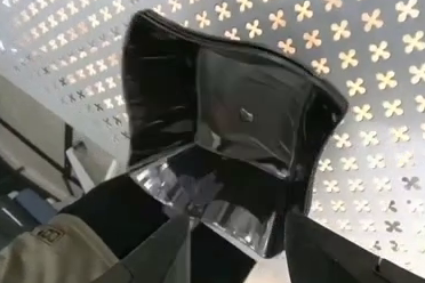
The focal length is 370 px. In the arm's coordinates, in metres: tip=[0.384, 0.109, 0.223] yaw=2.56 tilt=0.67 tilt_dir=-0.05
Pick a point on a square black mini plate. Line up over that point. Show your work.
Square black mini plate: pixel (230, 138)
Going straight down, the gripper lands at: (335, 122)
Offset right in the image ≈ -0.045 m
Offset up in the image ≈ -0.020 m
Image right, in the arm's axes = (cos(yaw), sin(yaw)) = (cos(2.56), sin(2.56)) = (-0.836, 0.549)
Image up, in the arm's axes = (-sin(yaw), cos(yaw)) = (-0.549, -0.836)
Move = offset right × image right + offset up × image up = -0.045 × (-0.836, 0.549) + (-0.020) × (-0.549, -0.836) = (0.049, -0.008) m
New position = tip + move = (0.384, 0.109) + (0.049, -0.008) = (0.433, 0.101) m
Distance to move = √(0.049² + (-0.008)²) = 0.050 m
Lined up already (within 0.02 m)? 0.050 ≥ 0.02, so no
